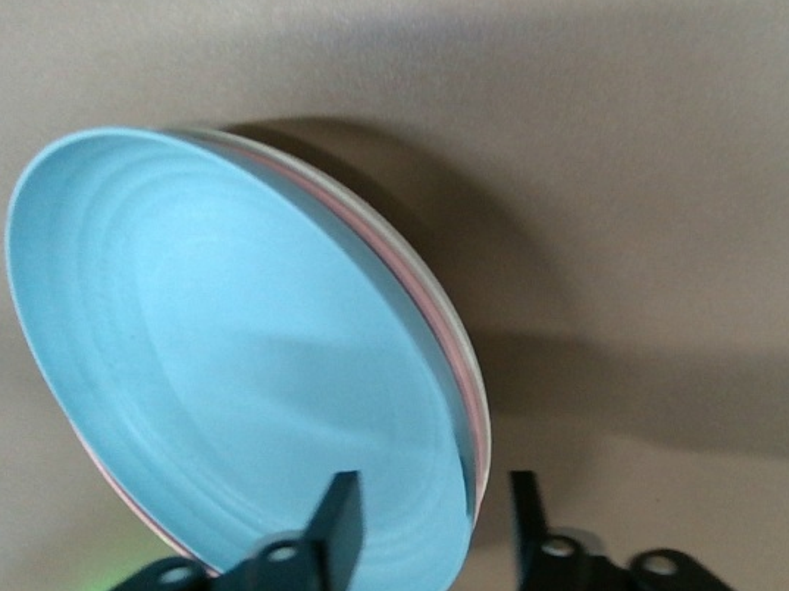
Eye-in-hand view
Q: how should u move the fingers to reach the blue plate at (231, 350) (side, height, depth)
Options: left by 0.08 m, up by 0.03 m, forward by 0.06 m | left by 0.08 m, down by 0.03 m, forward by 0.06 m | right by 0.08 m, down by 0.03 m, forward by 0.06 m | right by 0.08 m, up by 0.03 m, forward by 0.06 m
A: left by 0.08 m, up by 0.03 m, forward by 0.06 m
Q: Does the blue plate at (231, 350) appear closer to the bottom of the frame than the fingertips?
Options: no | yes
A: no
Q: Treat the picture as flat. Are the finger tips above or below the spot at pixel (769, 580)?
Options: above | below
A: above
